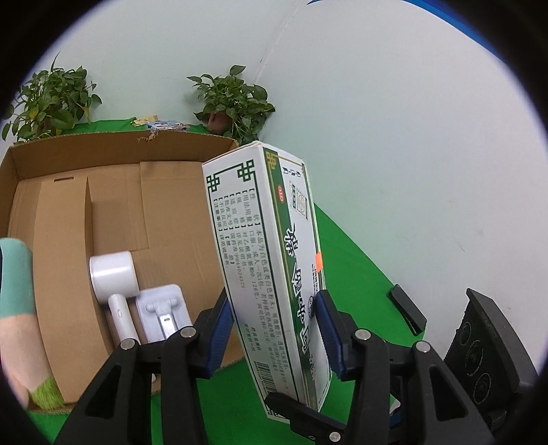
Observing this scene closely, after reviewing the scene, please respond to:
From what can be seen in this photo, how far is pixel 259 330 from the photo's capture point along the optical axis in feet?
0.314

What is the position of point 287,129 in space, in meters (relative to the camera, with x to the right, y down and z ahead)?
(0.052, -0.460, 0.823)

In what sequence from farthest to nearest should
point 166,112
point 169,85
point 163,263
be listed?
1. point 166,112
2. point 169,85
3. point 163,263

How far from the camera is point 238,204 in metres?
0.090

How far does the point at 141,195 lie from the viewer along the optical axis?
0.897 feet

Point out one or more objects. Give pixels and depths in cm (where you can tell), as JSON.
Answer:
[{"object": "white holder", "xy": [162, 312], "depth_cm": 20.9}, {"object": "cardboard box", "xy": [113, 192], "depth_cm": 24.6}, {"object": "plush toy", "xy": [14, 291]}, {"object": "green tabletop", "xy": [352, 267], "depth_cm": 53.7}, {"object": "medicine carton", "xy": [271, 274], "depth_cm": 8.9}]

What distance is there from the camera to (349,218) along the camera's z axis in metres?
0.667

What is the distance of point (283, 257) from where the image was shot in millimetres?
88

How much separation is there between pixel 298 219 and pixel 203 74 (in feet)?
3.647

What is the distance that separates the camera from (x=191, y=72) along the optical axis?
2.417ft

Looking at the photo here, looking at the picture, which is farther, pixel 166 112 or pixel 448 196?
pixel 166 112

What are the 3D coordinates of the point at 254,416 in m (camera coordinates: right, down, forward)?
(-0.026, 0.229, 0.194)

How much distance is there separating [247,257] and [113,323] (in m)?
0.214

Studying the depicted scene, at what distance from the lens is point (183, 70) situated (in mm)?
709

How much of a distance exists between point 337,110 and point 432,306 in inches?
28.05

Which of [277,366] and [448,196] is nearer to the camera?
[277,366]

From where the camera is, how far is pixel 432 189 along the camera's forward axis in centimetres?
44.3

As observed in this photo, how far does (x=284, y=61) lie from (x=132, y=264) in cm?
106.3
